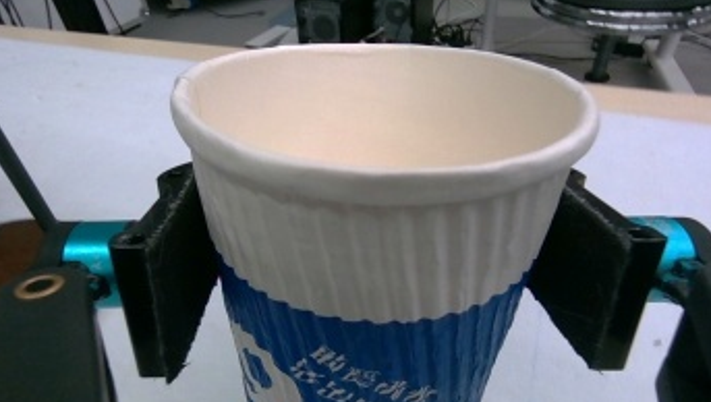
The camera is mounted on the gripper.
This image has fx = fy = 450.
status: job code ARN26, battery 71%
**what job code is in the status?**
the job code is ARN26.

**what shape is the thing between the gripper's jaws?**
it's round with an open top, and it tapers toward the bottom.

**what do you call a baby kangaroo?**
a joey

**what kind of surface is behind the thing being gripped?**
it's a white tabletop with a light wood-coloured edge.

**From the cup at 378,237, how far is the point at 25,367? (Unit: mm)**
45 millimetres

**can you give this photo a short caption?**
a robot gripper holds a white and blue ribbed paper cup above a white tabletop.

